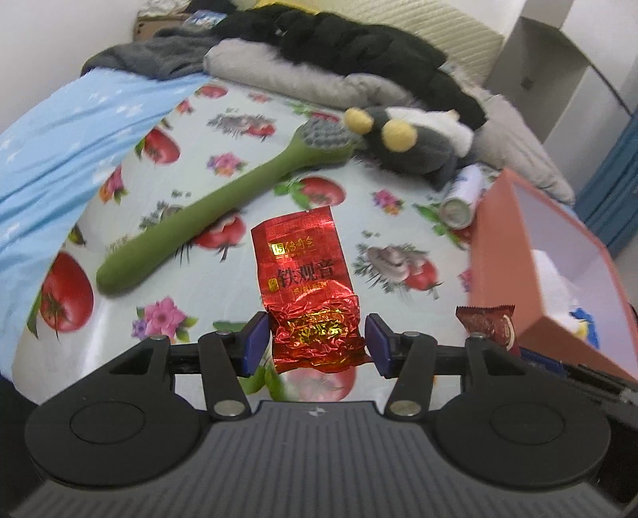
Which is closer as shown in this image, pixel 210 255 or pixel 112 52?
pixel 210 255

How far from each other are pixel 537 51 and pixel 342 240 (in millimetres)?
2369

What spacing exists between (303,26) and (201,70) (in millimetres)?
283

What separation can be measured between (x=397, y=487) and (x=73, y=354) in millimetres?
264

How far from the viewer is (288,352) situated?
0.484ft

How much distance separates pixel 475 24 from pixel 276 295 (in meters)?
2.202

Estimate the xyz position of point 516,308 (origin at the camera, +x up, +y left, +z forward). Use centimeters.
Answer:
(-5.8, -19.6, 24.4)

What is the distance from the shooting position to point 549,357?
217mm

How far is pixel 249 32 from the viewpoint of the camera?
0.716 m

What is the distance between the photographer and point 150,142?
0.349 metres

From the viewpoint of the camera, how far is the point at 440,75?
0.597 meters

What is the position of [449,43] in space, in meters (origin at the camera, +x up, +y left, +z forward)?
(1.363, -0.869, 1.475)

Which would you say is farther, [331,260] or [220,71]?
[220,71]

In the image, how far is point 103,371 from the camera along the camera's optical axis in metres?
0.062

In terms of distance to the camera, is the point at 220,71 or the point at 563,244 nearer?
the point at 563,244

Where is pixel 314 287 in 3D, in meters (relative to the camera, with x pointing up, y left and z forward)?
(-0.022, 0.002, 0.172)

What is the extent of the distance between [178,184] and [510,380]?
15.49 inches

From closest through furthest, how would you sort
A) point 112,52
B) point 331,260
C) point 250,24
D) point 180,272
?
point 331,260 → point 180,272 → point 112,52 → point 250,24

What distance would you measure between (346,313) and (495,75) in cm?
231.8

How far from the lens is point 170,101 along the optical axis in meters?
0.491

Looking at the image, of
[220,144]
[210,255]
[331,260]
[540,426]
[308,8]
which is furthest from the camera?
[308,8]

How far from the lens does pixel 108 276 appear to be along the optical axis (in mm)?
222

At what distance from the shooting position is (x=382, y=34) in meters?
0.721
